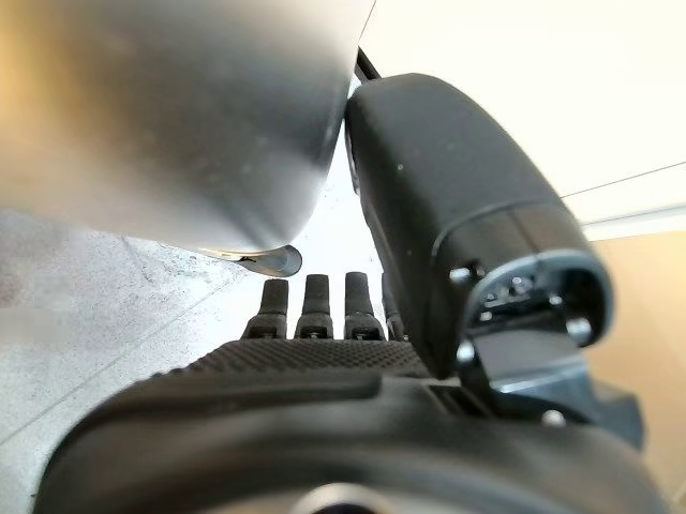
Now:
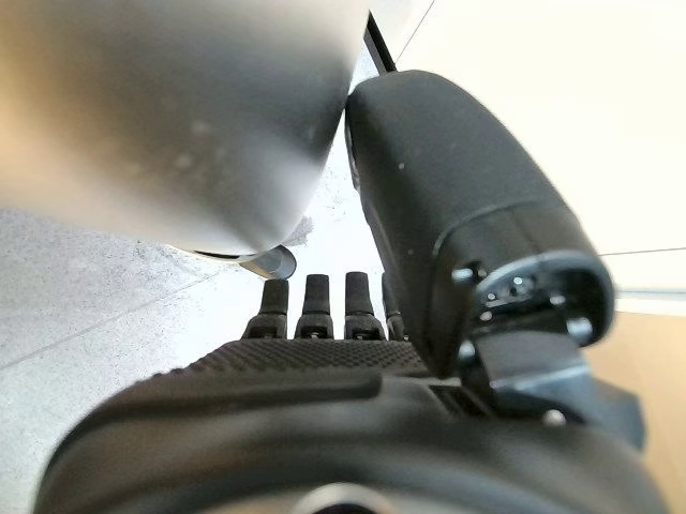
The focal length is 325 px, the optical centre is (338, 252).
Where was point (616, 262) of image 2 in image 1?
[607, 193]
